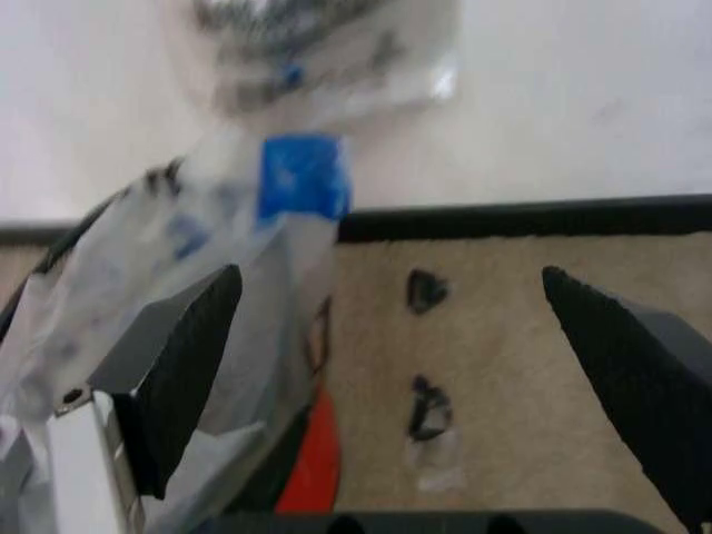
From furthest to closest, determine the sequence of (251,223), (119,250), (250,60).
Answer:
(250,60), (251,223), (119,250)

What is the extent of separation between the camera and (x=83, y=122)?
0.51 meters

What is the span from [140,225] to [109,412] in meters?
0.17

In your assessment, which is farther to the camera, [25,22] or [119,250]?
[25,22]

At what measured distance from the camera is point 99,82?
0.47 m

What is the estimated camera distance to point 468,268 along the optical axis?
20.99 inches

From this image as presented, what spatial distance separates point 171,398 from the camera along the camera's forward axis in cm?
8.1

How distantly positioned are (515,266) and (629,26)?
0.811 ft

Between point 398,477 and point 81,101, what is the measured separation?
1.836 ft

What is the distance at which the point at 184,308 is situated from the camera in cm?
9.0

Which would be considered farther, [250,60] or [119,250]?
[250,60]

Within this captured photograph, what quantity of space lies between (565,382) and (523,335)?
0.06 metres

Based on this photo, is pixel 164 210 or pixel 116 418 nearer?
pixel 116 418

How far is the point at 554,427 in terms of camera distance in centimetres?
41.3

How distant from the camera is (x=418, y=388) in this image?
46.2 centimetres

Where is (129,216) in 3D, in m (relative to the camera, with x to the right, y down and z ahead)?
(-0.132, -0.024, 0.211)

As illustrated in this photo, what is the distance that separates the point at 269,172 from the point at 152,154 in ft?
1.21

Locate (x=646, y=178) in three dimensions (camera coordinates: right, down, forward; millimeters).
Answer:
(378, -88, 459)

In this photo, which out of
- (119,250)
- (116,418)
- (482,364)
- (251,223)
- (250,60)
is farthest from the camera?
(482,364)

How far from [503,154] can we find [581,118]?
0.09 meters

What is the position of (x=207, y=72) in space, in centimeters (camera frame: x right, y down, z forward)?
(-16.1, -16.3, 39.6)

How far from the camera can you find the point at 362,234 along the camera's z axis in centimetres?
57.4

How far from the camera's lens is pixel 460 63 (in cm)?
39.7
